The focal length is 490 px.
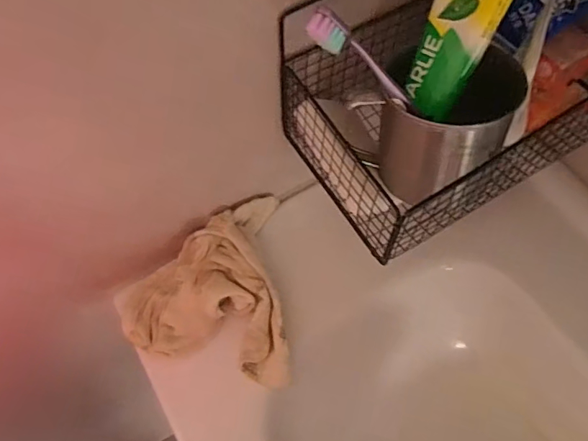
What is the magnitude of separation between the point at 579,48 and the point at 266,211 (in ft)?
1.032

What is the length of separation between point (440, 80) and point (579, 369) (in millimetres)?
366

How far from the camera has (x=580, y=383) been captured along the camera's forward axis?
515 millimetres

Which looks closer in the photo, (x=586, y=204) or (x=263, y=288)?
(x=263, y=288)

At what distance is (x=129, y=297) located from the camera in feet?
1.545

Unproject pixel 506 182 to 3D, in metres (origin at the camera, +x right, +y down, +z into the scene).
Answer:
(0.179, -0.032, 0.413)

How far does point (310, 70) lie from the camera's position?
1.284 ft

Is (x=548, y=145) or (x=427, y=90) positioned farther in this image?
(x=548, y=145)

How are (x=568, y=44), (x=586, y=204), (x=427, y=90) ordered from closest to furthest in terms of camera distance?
(x=427, y=90) → (x=568, y=44) → (x=586, y=204)

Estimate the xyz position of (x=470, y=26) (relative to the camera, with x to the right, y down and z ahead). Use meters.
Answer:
(0.116, -0.128, 0.324)

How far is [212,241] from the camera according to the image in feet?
1.526

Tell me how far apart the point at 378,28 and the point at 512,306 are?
0.319m

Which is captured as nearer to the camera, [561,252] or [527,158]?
[527,158]

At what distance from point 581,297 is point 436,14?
346 millimetres

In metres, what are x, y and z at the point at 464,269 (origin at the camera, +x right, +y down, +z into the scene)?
(0.180, 0.052, 0.517)

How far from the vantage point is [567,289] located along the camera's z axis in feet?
1.692

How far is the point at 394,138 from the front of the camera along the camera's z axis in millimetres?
358

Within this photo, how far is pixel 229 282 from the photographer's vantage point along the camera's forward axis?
1.447 feet

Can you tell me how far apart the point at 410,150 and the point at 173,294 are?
25.1 centimetres

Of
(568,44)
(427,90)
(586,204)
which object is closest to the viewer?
(427,90)

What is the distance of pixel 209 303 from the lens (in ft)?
1.402

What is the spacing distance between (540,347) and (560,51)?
0.999ft

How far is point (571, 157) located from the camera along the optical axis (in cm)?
50.5
